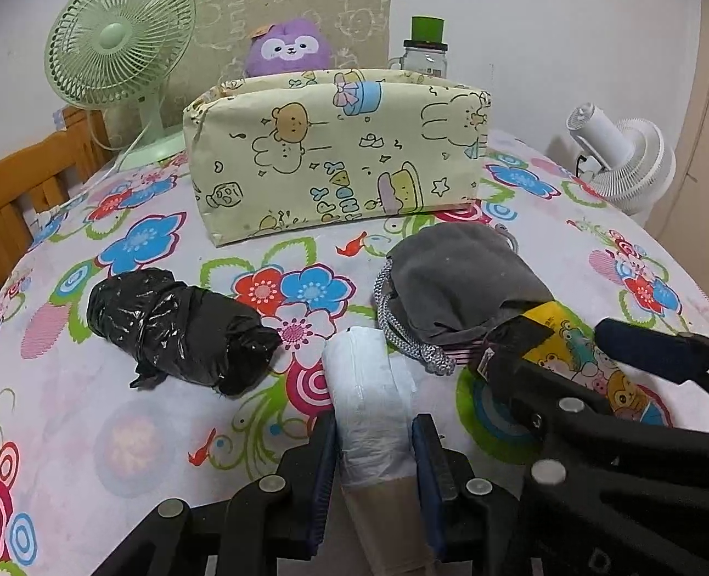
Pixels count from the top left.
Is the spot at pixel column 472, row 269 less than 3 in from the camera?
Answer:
no
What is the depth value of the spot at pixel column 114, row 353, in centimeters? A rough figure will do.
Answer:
15 cm
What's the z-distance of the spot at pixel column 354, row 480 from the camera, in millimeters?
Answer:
92 mm
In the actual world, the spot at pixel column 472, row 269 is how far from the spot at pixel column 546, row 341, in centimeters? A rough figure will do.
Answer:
4 cm
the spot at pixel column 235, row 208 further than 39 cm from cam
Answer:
no
